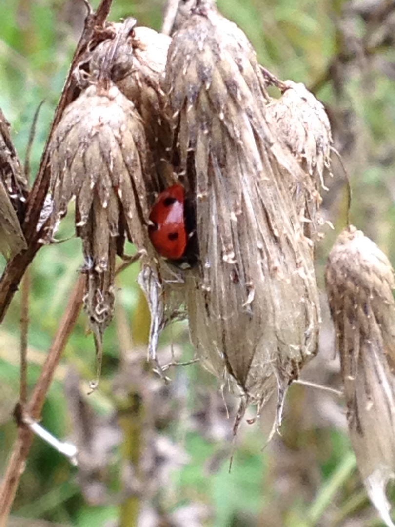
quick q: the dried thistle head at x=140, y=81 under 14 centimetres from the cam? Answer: Yes
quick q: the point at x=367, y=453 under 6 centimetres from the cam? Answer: No
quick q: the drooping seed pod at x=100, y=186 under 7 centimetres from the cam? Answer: No
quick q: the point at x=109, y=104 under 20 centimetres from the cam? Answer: Yes
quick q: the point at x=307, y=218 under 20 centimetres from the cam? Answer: Yes
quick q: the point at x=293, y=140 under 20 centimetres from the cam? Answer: Yes
